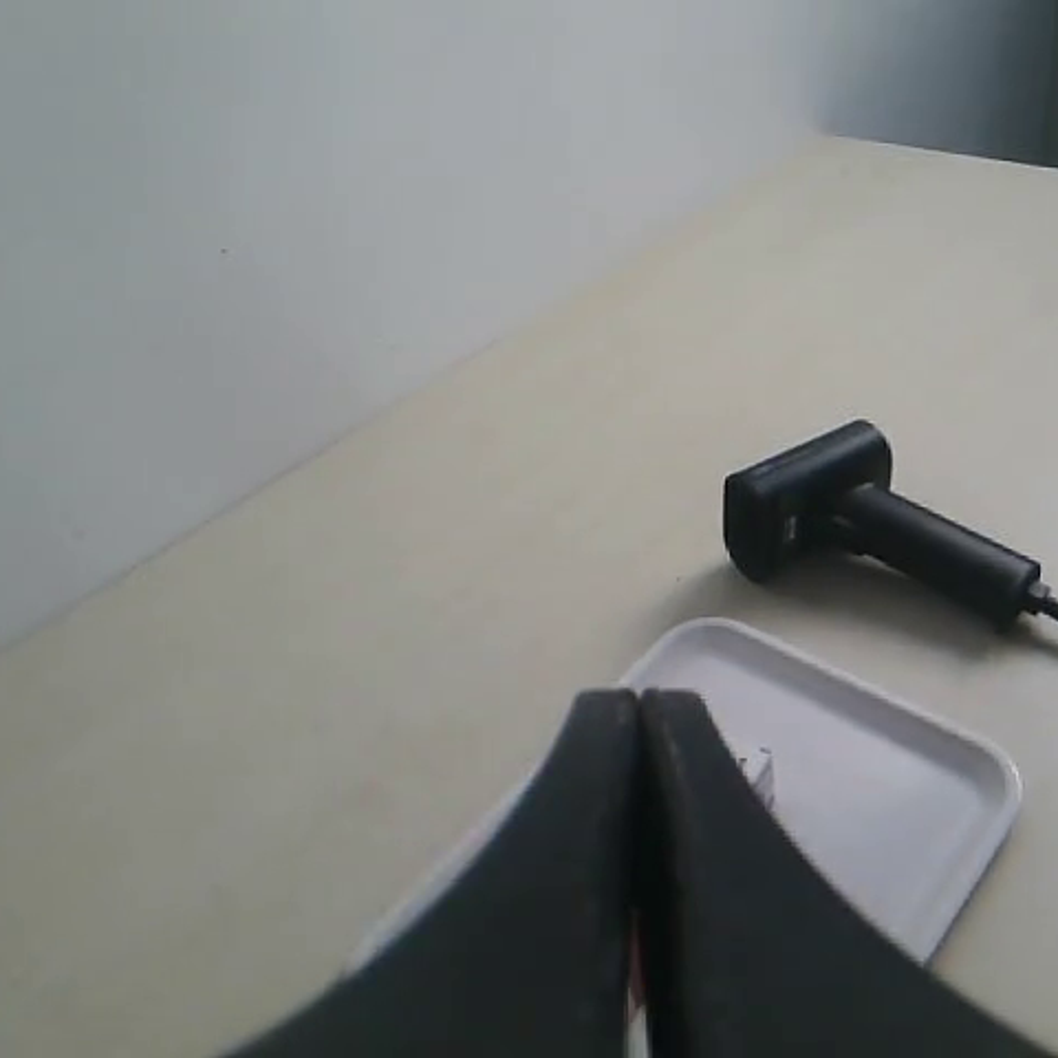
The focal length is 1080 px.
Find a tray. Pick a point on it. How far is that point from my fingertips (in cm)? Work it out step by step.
Where the fingertips would meet: at (652, 769), depth ≈ 12.0 cm
Tray: at (907, 805), depth ≈ 48.6 cm
Ahead = object depth - fingertip depth = 48.6 - 12.0 = 36.6 cm
Right of the fingertips ≈ 11.8 cm
Down from the fingertips ≈ 11.3 cm
Distance = √(ahead² + right² + down²) = √(36.6² + 11.8² + 11.3²) = 40.1 cm
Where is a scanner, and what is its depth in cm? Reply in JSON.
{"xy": [862, 523], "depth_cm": 60.0}
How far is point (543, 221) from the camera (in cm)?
87.1
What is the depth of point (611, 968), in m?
0.069
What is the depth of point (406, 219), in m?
0.769
